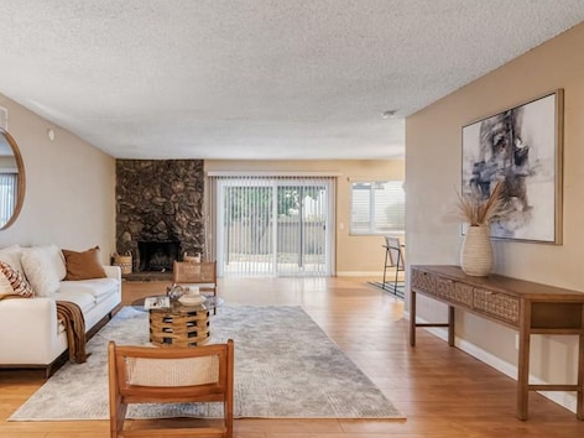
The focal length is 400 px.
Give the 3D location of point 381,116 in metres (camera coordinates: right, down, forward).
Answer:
(1.08, -1.24, 5.02)

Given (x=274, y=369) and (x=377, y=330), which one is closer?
(x=274, y=369)

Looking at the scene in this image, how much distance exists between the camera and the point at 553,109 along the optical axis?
9.55ft

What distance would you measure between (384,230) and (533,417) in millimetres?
6395

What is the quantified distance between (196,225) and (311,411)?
622 cm

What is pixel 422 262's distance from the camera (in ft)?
15.6

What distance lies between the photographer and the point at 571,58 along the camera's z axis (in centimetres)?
282

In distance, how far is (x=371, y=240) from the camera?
889 cm

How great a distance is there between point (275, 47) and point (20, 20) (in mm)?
1628

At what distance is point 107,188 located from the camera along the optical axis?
7.62 m

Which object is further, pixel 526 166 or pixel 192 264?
pixel 192 264

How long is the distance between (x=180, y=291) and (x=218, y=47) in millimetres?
2042

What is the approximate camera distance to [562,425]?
260 centimetres

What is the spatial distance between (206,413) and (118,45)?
256 cm

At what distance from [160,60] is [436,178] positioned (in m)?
3.04

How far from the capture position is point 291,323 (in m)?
4.68

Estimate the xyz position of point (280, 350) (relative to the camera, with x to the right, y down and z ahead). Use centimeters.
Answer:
(-12, 122, 372)

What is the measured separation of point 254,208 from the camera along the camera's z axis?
28.2 ft

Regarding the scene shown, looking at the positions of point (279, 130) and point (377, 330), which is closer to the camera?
point (377, 330)

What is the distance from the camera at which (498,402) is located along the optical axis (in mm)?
2869

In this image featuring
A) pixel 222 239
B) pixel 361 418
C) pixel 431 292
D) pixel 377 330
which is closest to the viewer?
pixel 361 418

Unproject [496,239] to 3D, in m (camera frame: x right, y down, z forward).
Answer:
(1.69, 0.17, 3.50)

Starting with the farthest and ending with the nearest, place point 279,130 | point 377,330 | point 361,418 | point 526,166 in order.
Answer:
1. point 279,130
2. point 377,330
3. point 526,166
4. point 361,418
